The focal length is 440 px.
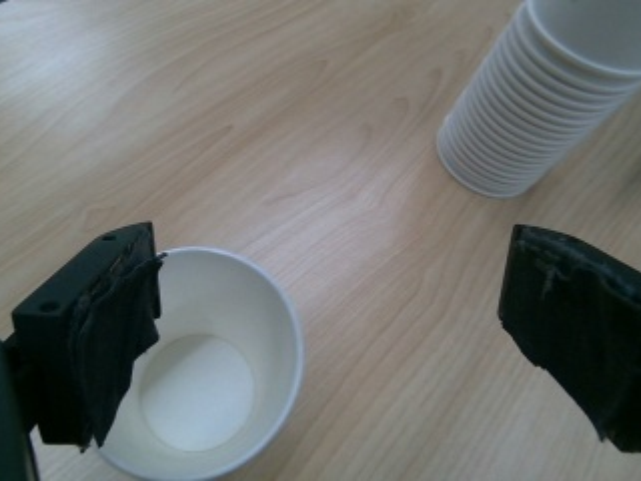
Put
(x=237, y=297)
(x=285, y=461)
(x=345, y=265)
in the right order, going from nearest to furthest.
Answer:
1. (x=237, y=297)
2. (x=285, y=461)
3. (x=345, y=265)

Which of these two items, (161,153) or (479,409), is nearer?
(479,409)

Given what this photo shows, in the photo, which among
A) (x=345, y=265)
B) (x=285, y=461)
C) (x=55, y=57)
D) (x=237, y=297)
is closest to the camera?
(x=237, y=297)

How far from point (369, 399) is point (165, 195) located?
0.518 feet

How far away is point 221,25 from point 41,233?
0.204 m

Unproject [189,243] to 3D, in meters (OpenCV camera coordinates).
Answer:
(-0.073, 0.002, 0.236)

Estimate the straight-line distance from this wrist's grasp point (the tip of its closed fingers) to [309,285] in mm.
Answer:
129

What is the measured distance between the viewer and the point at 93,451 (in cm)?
18.1

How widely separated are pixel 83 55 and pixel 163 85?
0.060 meters

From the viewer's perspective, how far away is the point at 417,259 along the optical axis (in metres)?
0.261

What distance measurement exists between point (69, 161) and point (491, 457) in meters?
0.278

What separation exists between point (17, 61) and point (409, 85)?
27.4 cm

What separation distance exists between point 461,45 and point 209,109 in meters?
0.221

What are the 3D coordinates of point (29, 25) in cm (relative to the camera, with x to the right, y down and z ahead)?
(-20.4, -15.1, 28.7)

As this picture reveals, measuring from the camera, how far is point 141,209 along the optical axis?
0.239 metres

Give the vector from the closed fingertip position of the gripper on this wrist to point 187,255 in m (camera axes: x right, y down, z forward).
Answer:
(-0.047, 0.003, 0.035)

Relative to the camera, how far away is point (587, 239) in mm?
296

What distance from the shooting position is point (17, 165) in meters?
0.236

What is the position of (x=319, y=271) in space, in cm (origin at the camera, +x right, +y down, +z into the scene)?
(-0.1, 1.7, 24.4)

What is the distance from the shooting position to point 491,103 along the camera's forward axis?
0.250m

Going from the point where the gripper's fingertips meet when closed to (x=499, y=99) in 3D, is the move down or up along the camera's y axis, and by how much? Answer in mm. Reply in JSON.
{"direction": "up", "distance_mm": 79}

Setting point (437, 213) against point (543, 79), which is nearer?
point (543, 79)

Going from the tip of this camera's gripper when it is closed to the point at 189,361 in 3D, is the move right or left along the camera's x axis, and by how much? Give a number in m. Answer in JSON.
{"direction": "left", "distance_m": 0.065}

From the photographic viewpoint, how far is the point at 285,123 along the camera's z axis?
29.1 centimetres

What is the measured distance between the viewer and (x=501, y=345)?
0.247 meters

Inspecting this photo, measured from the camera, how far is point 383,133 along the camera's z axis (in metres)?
0.304

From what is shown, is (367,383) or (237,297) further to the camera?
(367,383)
